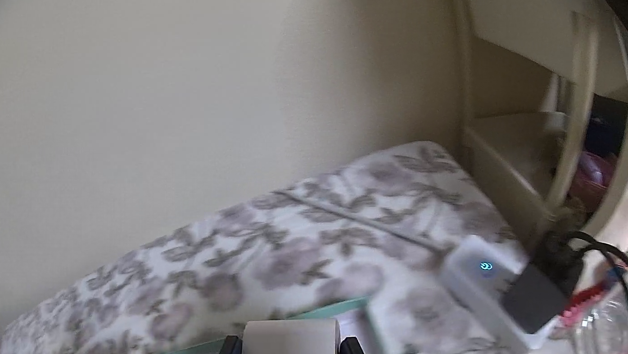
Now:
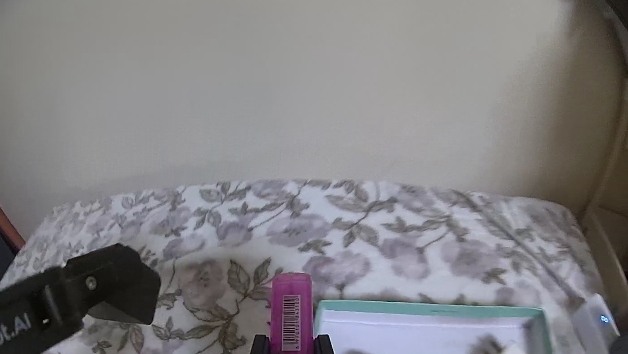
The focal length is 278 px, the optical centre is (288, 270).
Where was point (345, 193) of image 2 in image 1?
[176, 244]
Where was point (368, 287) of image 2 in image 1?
[191, 333]
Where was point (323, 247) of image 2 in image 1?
[159, 306]
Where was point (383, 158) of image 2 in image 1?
[199, 194]
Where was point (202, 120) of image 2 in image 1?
[63, 225]
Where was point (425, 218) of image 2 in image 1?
[243, 238]
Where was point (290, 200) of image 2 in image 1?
[140, 268]
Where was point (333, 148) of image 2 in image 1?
[156, 206]
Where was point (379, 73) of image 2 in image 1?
[155, 125]
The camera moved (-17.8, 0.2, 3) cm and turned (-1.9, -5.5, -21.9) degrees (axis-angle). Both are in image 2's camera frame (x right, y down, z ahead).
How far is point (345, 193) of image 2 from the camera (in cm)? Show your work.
In image 1: (176, 244)
Lens distortion: too large to triangulate
Depth by eye ≈ 36.9 cm
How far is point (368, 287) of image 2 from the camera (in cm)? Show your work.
In image 1: (191, 333)
Lens distortion: too large to triangulate
Depth by eye ≈ 27.2 cm
